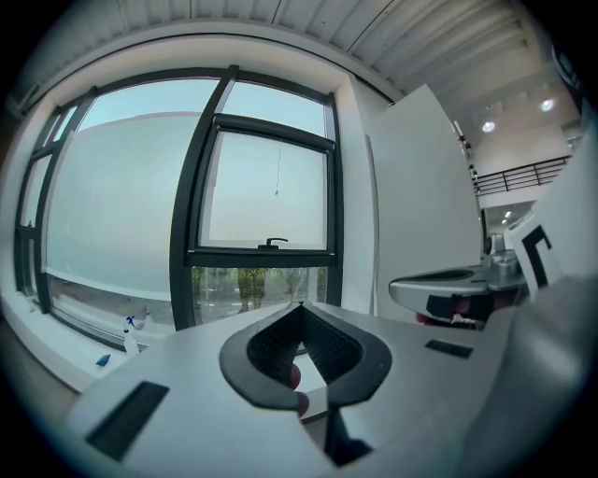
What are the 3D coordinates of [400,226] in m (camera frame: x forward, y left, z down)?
(0.520, -0.422, -0.044)

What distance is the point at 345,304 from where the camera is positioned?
32.42 inches

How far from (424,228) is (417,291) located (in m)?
0.472

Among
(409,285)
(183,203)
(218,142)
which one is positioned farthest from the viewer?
(218,142)

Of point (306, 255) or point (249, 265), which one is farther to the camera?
point (306, 255)

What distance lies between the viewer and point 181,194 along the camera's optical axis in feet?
1.849

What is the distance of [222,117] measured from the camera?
2.115ft

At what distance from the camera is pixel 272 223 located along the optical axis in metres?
0.844

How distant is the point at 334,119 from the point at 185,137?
1116 millimetres

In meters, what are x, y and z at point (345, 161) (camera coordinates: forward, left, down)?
(0.905, -0.321, -0.530)

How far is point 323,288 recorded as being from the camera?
0.996m

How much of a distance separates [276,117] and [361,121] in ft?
2.027

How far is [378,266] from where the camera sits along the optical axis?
2.022 feet

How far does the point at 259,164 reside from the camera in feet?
2.728

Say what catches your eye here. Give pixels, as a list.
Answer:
- cord (277,192)

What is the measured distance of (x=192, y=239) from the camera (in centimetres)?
60.8

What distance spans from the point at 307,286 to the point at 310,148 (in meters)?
0.971

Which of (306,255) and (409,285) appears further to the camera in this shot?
(306,255)
